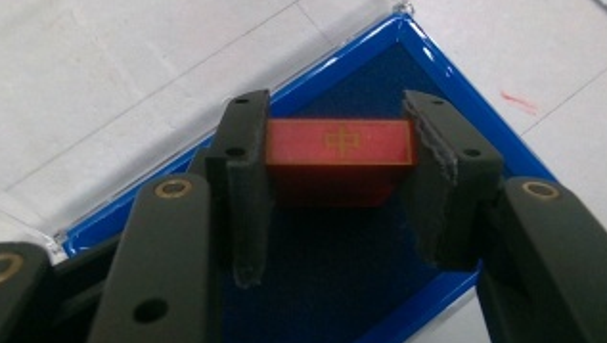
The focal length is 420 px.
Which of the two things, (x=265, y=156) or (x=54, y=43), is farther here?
(x=54, y=43)

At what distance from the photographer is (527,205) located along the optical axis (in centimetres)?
7.3

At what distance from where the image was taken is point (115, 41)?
157 mm

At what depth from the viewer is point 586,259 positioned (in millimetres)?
61

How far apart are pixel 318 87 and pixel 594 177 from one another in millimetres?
98

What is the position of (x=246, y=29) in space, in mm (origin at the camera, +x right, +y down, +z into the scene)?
(-22, -54, 157)

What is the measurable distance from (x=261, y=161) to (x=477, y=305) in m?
0.088

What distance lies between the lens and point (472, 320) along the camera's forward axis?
0.425 ft

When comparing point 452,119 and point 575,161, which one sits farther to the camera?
point 575,161

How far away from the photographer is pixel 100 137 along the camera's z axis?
0.148 m

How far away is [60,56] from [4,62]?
0.021 metres

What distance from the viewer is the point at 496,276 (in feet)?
0.258

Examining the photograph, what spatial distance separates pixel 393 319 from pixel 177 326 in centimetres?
8.0

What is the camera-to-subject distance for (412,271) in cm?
12.0

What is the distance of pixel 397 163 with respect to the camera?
0.324 ft

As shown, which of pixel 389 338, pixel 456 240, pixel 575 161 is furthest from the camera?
pixel 575 161

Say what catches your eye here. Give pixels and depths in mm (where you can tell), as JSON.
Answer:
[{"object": "red block", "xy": [339, 148], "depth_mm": 99}, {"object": "clear-walled box", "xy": [437, 60]}]

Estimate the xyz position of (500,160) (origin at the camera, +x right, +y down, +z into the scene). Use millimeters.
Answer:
(38, -2, 79)
